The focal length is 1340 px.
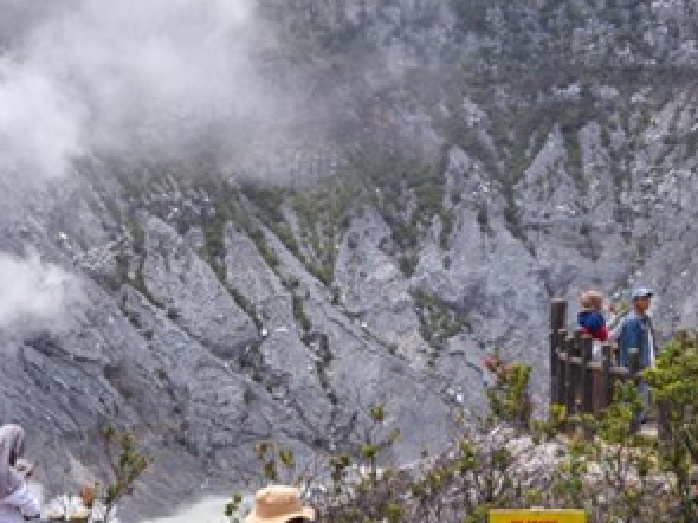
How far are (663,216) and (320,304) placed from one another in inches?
484

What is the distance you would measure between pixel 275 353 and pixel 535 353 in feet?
26.7

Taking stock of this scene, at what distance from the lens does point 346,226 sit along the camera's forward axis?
45.5 metres

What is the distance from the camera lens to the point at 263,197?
151ft

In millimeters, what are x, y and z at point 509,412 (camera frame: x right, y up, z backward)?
(1105, -1042, -9215)

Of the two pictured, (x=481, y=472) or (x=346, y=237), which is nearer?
(x=481, y=472)

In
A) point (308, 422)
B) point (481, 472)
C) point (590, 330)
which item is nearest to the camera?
point (481, 472)

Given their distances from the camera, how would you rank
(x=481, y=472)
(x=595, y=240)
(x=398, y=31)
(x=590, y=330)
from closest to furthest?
(x=481, y=472) < (x=590, y=330) < (x=595, y=240) < (x=398, y=31)

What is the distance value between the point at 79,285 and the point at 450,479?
97.9 ft

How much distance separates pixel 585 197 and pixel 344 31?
13.6 m

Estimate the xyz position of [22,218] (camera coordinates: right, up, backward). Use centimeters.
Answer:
(-938, 122, -3816)

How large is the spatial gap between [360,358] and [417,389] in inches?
76.2

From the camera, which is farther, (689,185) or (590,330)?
(689,185)

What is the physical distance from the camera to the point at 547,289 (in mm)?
43707

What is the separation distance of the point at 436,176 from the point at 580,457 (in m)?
38.8

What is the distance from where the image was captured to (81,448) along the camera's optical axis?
109 feet

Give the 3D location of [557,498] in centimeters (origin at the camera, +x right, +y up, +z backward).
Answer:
(131, -149, -846)

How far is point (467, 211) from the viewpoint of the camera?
46.1m

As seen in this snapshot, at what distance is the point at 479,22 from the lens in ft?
179

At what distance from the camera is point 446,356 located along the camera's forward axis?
4089 centimetres

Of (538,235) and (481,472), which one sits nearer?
(481,472)

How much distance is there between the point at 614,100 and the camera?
1963 inches

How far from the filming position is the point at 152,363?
36.8m
